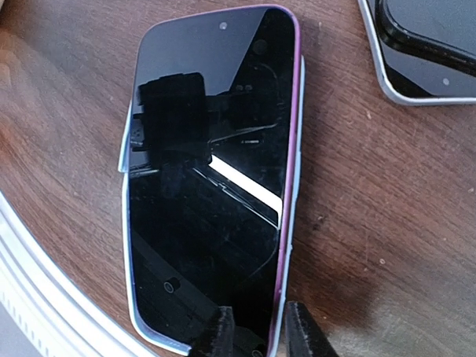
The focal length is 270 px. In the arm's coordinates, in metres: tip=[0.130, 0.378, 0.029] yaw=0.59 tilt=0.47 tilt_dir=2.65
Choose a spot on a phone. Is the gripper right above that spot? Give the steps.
Phone: pixel (210, 161)
Spot straight below the gripper: (262, 310)
Error right in the image ≈ -0.017 m
Error up in the image ≈ 0.059 m
Image right, in the arm's axes = (cos(yaw), sin(yaw)) = (cos(0.59), sin(0.59)) = (0.831, 0.556)
Image up, in the arm's axes = (-sin(yaw), cos(yaw)) = (-0.556, 0.831)
Move = error right * image right + error up * image up = -0.017 * (0.831, 0.556) + 0.059 * (-0.556, 0.831) = (-0.047, 0.040) m
New position = tip + move = (0.130, 0.378) + (-0.047, 0.040) = (0.083, 0.418) m
Distance to move = sqrt((-0.047)^2 + 0.040^2) = 0.062 m
Lined up (within 0.02 m)? 0.062 >= 0.02, so no
